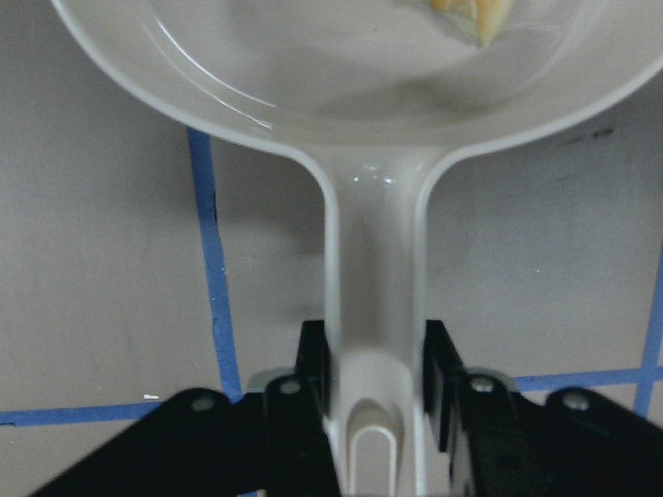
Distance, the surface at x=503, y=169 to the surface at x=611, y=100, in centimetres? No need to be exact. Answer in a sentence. That's roughly 9 cm.
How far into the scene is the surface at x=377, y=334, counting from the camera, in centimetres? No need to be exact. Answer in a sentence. It's 15 cm away.
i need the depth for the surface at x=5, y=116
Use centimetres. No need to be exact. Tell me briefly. Approximately 22 cm.
